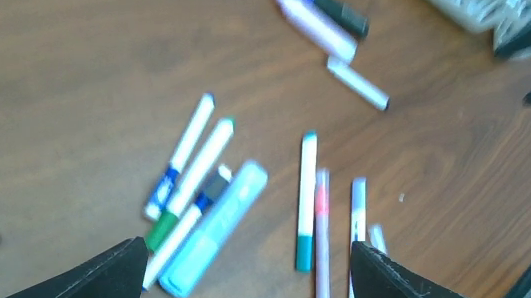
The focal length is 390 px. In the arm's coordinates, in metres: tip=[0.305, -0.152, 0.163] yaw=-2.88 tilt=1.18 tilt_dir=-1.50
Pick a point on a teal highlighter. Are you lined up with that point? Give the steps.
Teal highlighter: pixel (200, 248)
Going straight down, the gripper lands at: (171, 272)
Gap right in the image ~ 0.019 m
Gap up in the image ~ 0.017 m
Image right, in the arm's axes = (cos(yaw), sin(yaw)) = (cos(-2.88), sin(-2.88)) = (-0.966, -0.259)
Image up, in the arm's axes = (-sin(yaw), cos(yaw)) = (0.259, -0.966)
Move = gap right * image right + gap up * image up = 0.019 * (-0.966, -0.259) + 0.017 * (0.259, -0.966) = (-0.014, -0.021) m
Target = tip + move = (0.305, -0.152) + (-0.014, -0.021) = (0.291, -0.173) m
Distance to move = sqrt((-0.014)**2 + (-0.021)**2) = 0.025 m
Lined up (within 0.02 m)? 0.025 >= 0.02, so no
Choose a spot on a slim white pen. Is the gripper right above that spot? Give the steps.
Slim white pen: pixel (163, 190)
Going straight down, the gripper lands at: (171, 272)
Gap right in the image ~ -0.009 m
Gap up in the image ~ 0.056 m
Image right, in the arm's axes = (cos(yaw), sin(yaw)) = (cos(-2.88), sin(-2.88)) = (-0.966, -0.259)
Image up, in the arm's axes = (-sin(yaw), cos(yaw)) = (0.259, -0.966)
Move = gap right * image right + gap up * image up = -0.009 * (-0.966, -0.259) + 0.056 * (0.259, -0.966) = (0.023, -0.052) m
Target = tip + move = (0.305, -0.152) + (0.023, -0.052) = (0.328, -0.204) m
Distance to move = sqrt(0.023**2 + (-0.052)**2) = 0.057 m
Lined up (within 0.02 m)? 0.057 >= 0.02, so no
